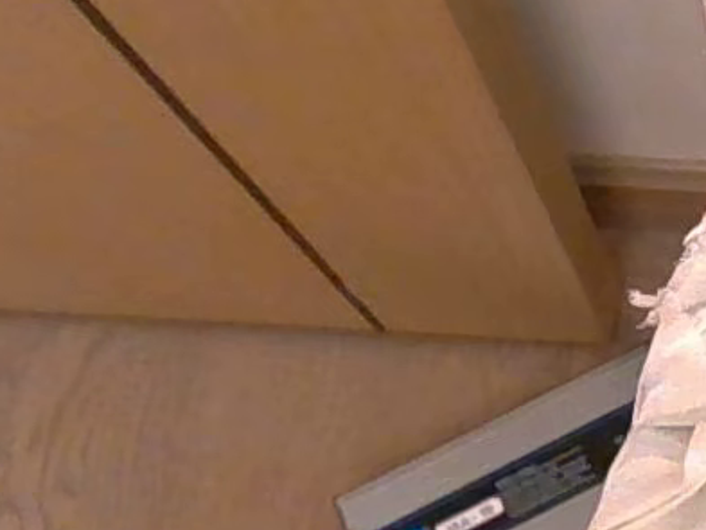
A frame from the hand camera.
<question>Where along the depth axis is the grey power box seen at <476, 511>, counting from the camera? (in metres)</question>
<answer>0.735 metres</answer>
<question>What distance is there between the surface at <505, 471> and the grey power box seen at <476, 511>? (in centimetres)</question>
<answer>3.0 centimetres</answer>
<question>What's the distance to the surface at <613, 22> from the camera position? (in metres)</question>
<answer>0.663 metres</answer>
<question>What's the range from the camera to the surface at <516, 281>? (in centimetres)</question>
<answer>72.4 centimetres</answer>
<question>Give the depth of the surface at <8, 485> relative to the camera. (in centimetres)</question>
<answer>93.0 centimetres</answer>
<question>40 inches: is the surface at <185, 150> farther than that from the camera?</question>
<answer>no</answer>
